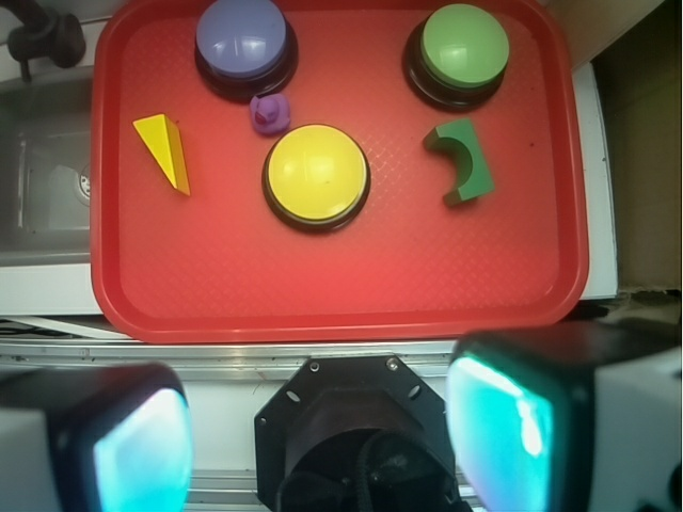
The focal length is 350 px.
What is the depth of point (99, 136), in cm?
27.7
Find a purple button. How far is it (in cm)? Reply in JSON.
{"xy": [243, 41], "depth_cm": 26.1}
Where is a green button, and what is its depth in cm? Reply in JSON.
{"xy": [463, 47], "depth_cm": 26.7}
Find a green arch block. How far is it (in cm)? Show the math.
Position in the image: (461, 161)
Edge pixels: (444, 123), (472, 198)
Size in the image = sqrt((472 - 444)**2 + (198 - 123)**2) = 80 px
Physical size ~ 6.2 cm
Depth = focal length * physical size / size in the image = 350 * 6.2 / 80 = 27.1 cm
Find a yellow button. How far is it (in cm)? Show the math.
Position in the image: (317, 174)
Edge pixels: (316, 124), (316, 232)
Size in the image = 232 - 124 = 108 px
Physical size ~ 8.1 cm
Depth = focal length * physical size / size in the image = 350 * 8.1 / 108 = 26.2 cm
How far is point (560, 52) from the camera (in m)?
0.293
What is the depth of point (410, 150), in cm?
29.4
